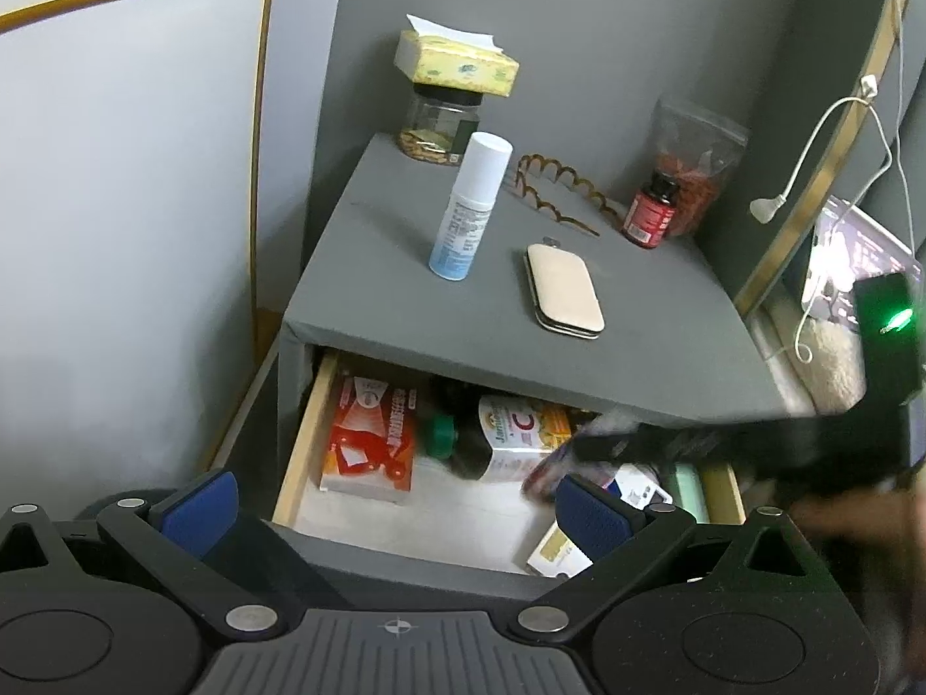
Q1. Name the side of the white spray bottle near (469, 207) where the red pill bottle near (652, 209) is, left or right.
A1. Right

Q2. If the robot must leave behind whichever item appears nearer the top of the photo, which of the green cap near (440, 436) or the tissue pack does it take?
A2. The green cap

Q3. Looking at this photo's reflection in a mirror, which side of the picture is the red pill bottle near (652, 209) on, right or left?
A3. Left

